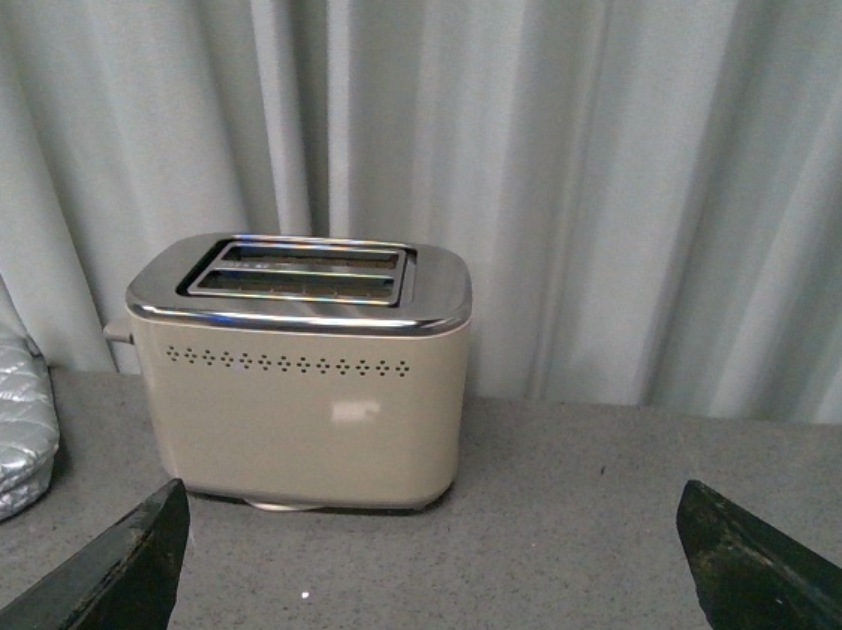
- Does the TCP fall short of the toaster after 13cm along its heading?
- yes
- how far left or right do the fingers have to go to be in line with the toaster
Reply in plain English.
- Estimate: 5.5cm to the left.
